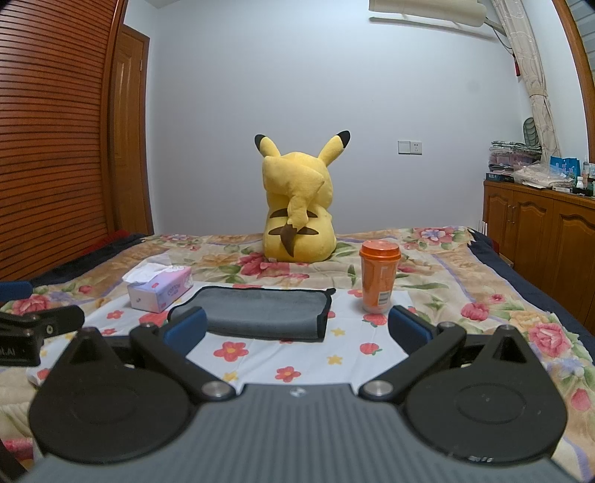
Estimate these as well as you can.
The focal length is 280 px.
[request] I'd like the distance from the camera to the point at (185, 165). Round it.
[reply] About 1.9 m
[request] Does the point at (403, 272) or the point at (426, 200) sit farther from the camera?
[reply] The point at (426, 200)
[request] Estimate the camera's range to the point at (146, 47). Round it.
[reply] About 1.6 m
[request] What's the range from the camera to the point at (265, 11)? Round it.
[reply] About 1.5 m
